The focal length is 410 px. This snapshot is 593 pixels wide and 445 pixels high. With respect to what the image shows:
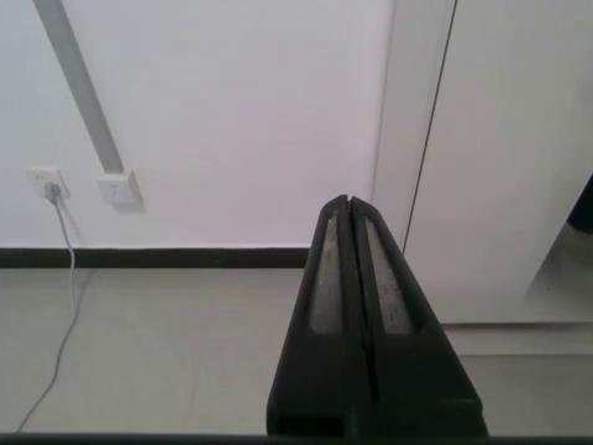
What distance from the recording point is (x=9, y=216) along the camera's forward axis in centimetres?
84.5

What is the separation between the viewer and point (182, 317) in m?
0.839

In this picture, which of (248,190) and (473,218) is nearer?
(473,218)

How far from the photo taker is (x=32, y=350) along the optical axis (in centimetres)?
79.9

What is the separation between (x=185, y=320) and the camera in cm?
83.4

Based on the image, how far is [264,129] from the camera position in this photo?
28.00 inches

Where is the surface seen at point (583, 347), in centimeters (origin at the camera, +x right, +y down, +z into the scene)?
(57.0, 25.0, 77.0)

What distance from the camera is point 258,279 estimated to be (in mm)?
902

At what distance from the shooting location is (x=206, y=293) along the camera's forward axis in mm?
878

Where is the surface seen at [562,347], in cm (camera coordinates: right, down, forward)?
(52.8, 24.9, 77.2)

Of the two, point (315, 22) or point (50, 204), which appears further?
point (50, 204)

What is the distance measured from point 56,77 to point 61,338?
1.617 feet

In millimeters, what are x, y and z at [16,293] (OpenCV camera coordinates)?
(-604, 153, 890)

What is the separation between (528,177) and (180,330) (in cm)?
67.4

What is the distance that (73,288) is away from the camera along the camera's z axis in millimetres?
894

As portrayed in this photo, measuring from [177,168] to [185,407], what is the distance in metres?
0.429

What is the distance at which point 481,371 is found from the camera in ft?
2.457

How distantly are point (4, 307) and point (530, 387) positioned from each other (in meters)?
1.067

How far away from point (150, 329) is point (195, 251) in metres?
0.183

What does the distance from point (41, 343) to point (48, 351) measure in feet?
0.094

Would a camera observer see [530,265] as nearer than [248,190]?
Yes
